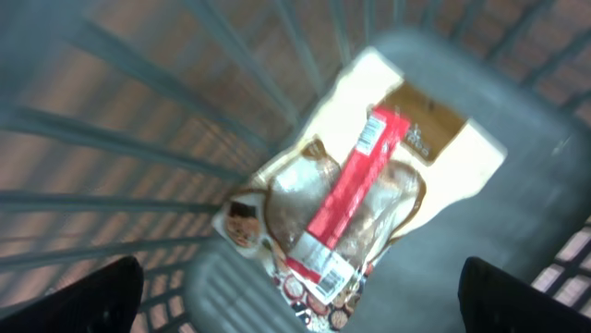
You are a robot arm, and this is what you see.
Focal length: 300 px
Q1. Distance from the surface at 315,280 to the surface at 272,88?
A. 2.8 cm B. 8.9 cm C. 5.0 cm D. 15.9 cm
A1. D

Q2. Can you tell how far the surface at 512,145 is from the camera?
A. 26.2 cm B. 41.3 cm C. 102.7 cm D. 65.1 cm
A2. A

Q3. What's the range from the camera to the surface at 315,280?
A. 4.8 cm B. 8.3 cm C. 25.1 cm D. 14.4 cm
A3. C

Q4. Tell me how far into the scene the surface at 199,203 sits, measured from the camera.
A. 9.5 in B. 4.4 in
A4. A

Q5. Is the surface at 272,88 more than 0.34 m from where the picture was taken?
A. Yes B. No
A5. B

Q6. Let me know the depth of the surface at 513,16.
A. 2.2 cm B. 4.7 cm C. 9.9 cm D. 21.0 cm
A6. D

